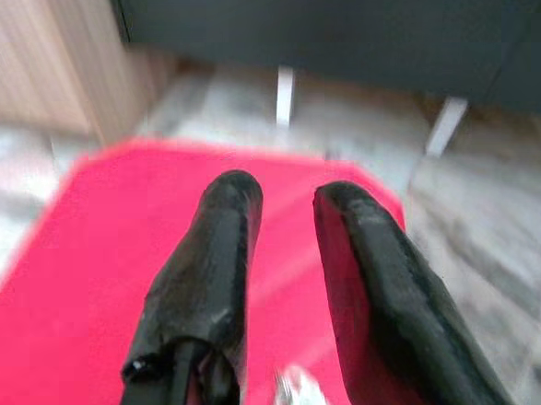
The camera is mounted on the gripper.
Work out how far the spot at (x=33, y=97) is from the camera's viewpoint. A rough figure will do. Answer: Around 802 millimetres
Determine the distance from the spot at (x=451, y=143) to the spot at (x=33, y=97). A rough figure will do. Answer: Around 1032 millimetres
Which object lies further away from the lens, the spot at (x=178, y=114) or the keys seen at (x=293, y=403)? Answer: The spot at (x=178, y=114)
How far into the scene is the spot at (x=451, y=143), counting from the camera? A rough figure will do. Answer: Around 1013 millimetres
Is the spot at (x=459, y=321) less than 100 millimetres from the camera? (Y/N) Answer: Y
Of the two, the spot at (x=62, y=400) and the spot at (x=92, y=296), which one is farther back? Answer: The spot at (x=92, y=296)
